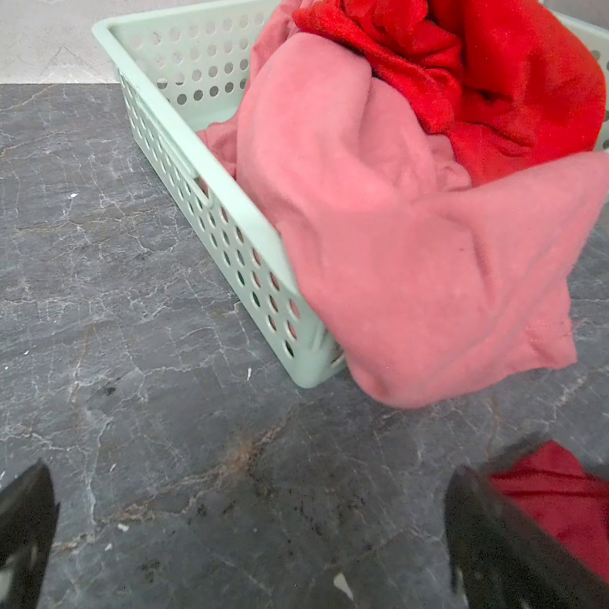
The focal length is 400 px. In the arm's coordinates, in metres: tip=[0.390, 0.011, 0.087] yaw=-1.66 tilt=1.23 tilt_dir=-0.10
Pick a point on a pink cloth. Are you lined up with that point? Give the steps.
Pink cloth: at (431, 267)
Where the gripper would land if lowered straight down: (240, 550)
Gap right in the picture ≈ 0.057 m
Gap up in the picture ≈ 0.054 m
Picture right, in the arm's axes = (cos(yaw), sin(yaw)) = (cos(-1.66), sin(-1.66)) = (-0.089, -0.996)
Picture up, in the arm's axes = (-sin(yaw), cos(yaw)) = (0.996, -0.089)
Move = gap right * picture right + gap up * picture up = 0.057 * (-0.089, -0.996) + 0.054 * (0.996, -0.089) = (0.049, -0.062) m
Target = tip + move = (0.390, 0.011) + (0.049, -0.062) = (0.439, -0.051) m
Distance to move = sqrt(0.049^2 + (-0.062)^2) = 0.079 m
Lined up (within 0.02 m)? 0.079 >= 0.02, so no
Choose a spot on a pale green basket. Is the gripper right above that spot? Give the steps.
Pale green basket: at (177, 52)
Where the gripper would land if lowered straight down: (240, 550)
Gap right in the picture ≈ -0.055 m
Gap up in the picture ≈ 0.285 m
Picture right, in the arm's axes = (cos(yaw), sin(yaw)) = (cos(-1.66), sin(-1.66)) = (-0.089, -0.996)
Picture up, in the arm's axes = (-sin(yaw), cos(yaw)) = (0.996, -0.089)
Move = gap right * picture right + gap up * picture up = -0.055 * (-0.089, -0.996) + 0.285 * (0.996, -0.089) = (0.289, 0.029) m
Target = tip + move = (0.390, 0.011) + (0.289, 0.029) = (0.679, 0.040) m
Distance to move = sqrt(0.289^2 + 0.029^2) = 0.290 m
Lined up (within 0.02 m)? 0.290 >= 0.02, so no
